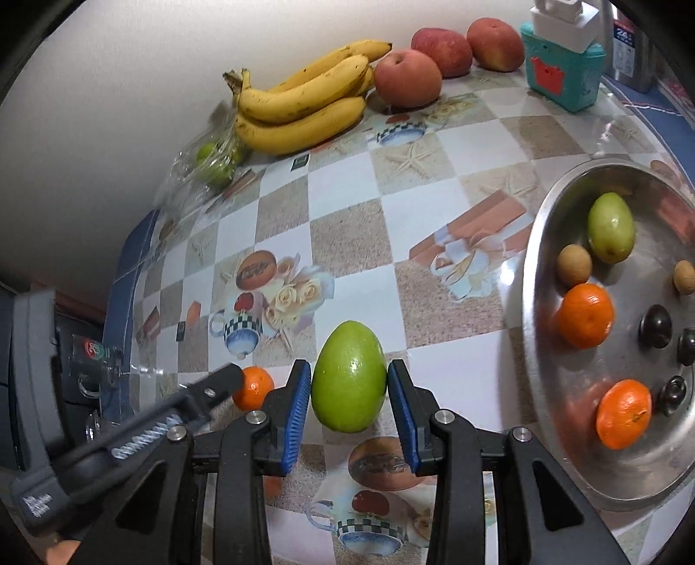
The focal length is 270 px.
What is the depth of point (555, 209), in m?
0.115
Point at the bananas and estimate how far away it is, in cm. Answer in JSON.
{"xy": [304, 109], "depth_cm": 22.8}
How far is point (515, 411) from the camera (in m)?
0.123
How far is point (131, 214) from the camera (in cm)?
48.3
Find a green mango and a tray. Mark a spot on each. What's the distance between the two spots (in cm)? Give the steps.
Green mango: at (350, 376), depth ≈ 11.1 cm
Tray: at (539, 261), depth ≈ 11.4 cm
Difference across the image ≈ 11.5 cm
Depth difference = 11.4 - 11.1 = 0.3 cm
Straight-line distance = √(difference across the image² + depth difference²) = √(11.5² + 0.3²) = 11.5 cm
